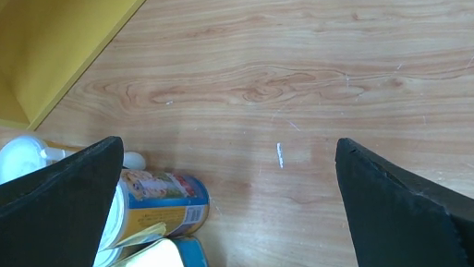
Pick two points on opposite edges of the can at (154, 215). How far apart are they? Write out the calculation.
Real size: about 6.2 cm
Opposite edges: (153, 240), (158, 172)
Size in the image = sqrt((158 - 153)^2 + (240 - 172)^2) = 68 px
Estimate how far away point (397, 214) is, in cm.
9.2
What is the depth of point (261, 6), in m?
0.425
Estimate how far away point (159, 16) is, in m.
0.483
